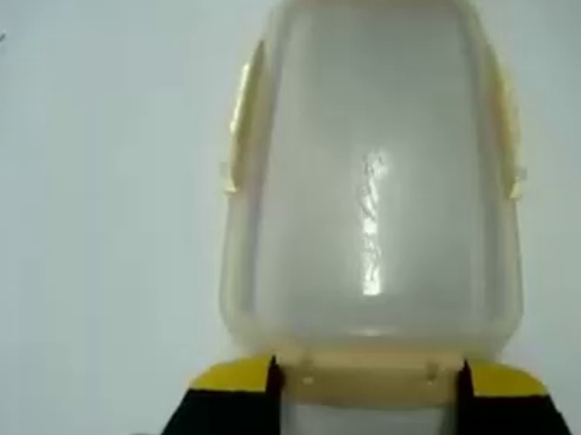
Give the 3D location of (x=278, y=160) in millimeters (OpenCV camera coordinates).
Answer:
(-5, -23, 147)

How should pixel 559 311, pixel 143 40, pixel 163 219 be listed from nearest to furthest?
pixel 559 311 → pixel 163 219 → pixel 143 40

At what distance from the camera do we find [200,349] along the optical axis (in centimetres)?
14.0

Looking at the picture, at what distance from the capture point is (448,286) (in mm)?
123

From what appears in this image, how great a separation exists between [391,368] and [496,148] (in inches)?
3.66

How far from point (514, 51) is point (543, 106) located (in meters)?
0.035

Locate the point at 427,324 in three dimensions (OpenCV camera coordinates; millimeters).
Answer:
(47, 39, 119)

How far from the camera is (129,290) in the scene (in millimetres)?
153

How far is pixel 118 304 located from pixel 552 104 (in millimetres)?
223

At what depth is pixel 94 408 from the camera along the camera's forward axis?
0.143 metres

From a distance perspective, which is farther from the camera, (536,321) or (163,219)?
(163,219)

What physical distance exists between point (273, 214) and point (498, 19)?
15.6cm

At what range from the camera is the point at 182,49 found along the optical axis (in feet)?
0.612

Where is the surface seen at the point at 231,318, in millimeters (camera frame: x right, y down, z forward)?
(-24, 39, 138)

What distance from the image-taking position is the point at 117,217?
165 millimetres

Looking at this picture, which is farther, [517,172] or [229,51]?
[229,51]

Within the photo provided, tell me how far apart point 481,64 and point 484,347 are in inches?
4.93

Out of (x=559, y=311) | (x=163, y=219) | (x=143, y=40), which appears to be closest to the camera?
(x=559, y=311)

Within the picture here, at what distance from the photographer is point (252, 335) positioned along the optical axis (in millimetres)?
134

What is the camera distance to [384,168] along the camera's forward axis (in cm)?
13.5

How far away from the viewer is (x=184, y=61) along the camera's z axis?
0.601 feet

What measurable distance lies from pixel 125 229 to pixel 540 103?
0.670 feet
